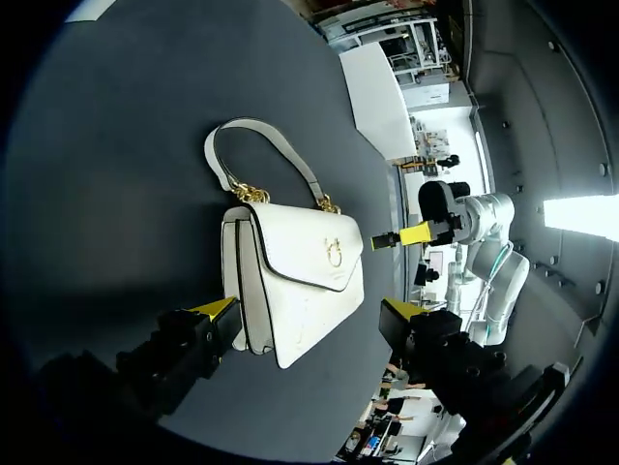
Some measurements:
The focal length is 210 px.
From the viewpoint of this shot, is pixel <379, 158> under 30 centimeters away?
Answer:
no
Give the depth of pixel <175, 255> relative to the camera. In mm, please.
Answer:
about 135 millimeters
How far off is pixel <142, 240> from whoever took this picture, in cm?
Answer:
about 11 centimeters
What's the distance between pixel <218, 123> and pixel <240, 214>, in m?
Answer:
about 0.10 meters
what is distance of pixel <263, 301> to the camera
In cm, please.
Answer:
about 15 centimeters
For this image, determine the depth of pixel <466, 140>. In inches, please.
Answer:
about 153 inches
